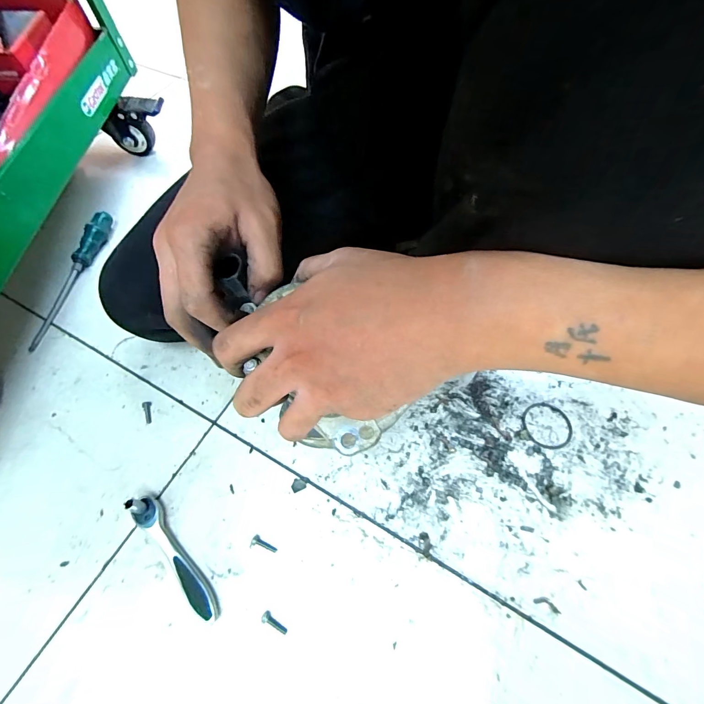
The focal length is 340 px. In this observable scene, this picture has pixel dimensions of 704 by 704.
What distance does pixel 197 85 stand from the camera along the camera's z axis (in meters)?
0.25

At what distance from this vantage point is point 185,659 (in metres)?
0.32

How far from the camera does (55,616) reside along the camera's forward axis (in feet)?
1.10

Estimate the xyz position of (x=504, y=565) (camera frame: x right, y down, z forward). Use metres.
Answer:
(0.159, 0.222, 0.355)

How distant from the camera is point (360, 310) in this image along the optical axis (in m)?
0.16

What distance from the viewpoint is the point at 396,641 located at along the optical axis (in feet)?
1.08

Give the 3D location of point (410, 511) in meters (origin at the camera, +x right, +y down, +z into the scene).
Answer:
(0.066, 0.178, 0.381)

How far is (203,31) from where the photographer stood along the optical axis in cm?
25.2

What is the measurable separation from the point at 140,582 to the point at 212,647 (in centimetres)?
10.0

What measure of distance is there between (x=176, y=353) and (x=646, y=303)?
49.9cm

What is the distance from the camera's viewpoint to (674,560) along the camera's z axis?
1.156 feet

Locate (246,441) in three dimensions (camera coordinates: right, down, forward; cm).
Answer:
(-13.0, 11.0, 41.8)

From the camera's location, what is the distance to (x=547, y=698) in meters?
0.31

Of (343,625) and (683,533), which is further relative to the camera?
(683,533)

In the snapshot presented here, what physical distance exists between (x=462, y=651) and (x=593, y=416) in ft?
0.98

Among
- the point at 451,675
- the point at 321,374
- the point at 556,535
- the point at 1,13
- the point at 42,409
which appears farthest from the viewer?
the point at 1,13

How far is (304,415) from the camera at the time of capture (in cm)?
18.1

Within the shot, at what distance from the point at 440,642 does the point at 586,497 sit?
219 mm

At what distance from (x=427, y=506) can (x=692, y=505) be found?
0.963 feet

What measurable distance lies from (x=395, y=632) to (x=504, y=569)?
5.02 inches

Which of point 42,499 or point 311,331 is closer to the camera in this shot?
point 311,331

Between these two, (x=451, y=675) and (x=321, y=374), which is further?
(x=451, y=675)

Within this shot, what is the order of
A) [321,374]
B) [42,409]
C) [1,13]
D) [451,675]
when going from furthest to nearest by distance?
1. [1,13]
2. [42,409]
3. [451,675]
4. [321,374]
